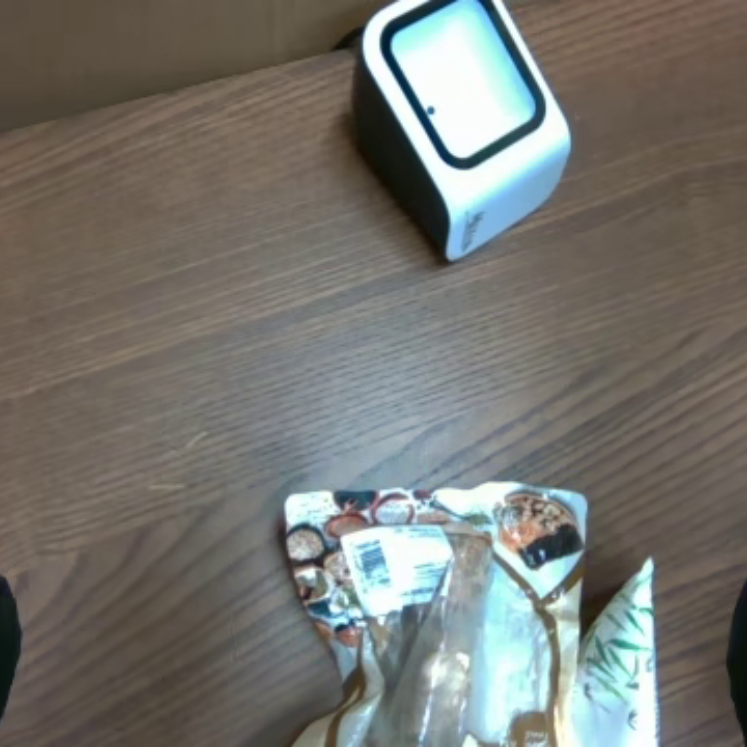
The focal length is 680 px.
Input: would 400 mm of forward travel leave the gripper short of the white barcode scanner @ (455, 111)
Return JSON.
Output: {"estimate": false}
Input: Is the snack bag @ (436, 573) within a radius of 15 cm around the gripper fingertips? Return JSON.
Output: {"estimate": false}
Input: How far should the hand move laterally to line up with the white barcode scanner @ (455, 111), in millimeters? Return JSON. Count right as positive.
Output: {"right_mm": 48}
